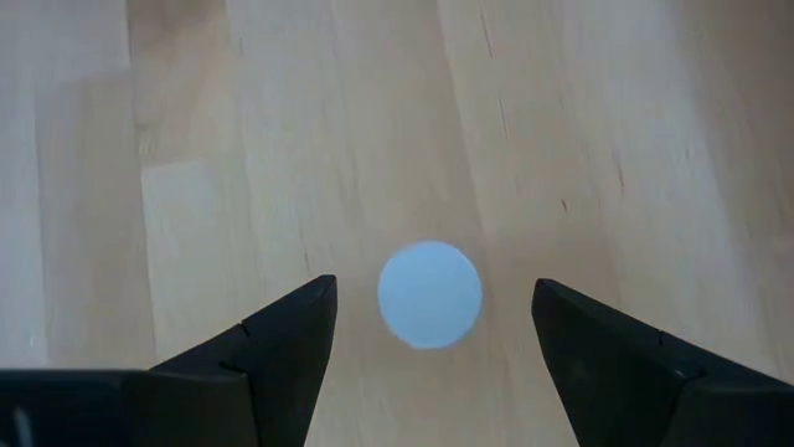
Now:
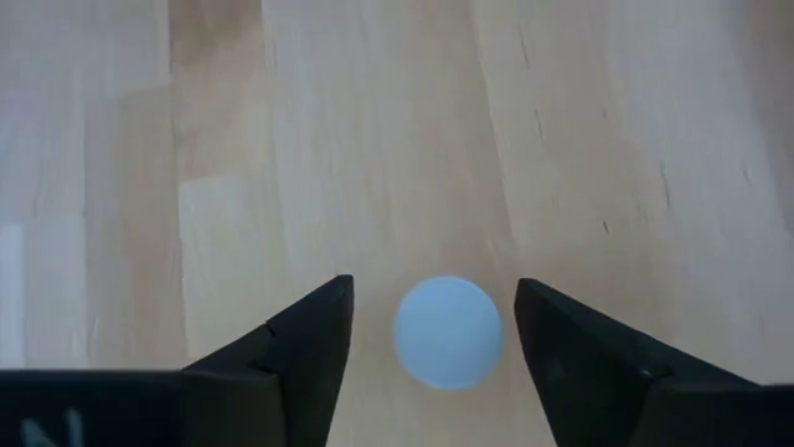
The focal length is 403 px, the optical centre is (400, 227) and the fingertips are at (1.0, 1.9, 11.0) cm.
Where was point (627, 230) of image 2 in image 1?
[585, 214]
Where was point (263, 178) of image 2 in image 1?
[230, 163]
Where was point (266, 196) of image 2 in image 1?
[233, 182]
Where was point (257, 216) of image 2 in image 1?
[225, 202]
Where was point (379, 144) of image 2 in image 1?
[347, 131]
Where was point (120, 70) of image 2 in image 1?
[75, 54]
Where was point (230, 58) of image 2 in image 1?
[192, 44]
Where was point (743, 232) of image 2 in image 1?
[687, 214]
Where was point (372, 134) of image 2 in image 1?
[340, 121]
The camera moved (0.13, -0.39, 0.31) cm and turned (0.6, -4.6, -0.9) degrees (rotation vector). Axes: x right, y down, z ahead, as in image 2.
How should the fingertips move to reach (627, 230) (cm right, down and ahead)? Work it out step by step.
In image 1: (585, 214)
Lens distortion: small
With the camera's turn undone = (585, 214) rotated by (-0.6, 4.6, 0.9) degrees = (626, 221)
Parallax in y = 221 - 230 = -9 px, too small to triangulate
Depth ~ 14.8 cm
Right of the camera = (x - centre x) * depth / focal length = (627 - 400) * 14.8 / 403 = 8.3 cm
Down from the camera = (y - centre y) * depth / focal length = (230 - 227) * 14.8 / 403 = 0.1 cm
From the fingertips = (right, down, depth) - fingertips = (8.3, 0.1, 14.8) - (1.0, 1.9, 11.0) = (7.3, -1.8, 3.8) cm
Between the fingers? no
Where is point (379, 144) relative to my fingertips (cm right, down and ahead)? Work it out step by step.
In image 1: (347, 131)
Lens distortion: small
With the camera's turn undone = (347, 131) rotated by (-0.6, 4.6, 0.9) degrees = (381, 136)
Parallax in y = 136 - 144 = -8 px, too small to triangulate
Depth ~ 16.7 cm
Right of the camera = (x - centre x) * depth / focal length = (379 - 400) * 16.7 / 403 = -0.9 cm
Down from the camera = (y - centre y) * depth / focal length = (144 - 227) * 16.7 / 403 = -3.4 cm
From the fingertips = (right, down, depth) - fingertips = (-0.9, -3.4, 16.7) - (1.0, 1.9, 11.0) = (-1.9, -5.3, 5.7) cm
Between the fingers? no
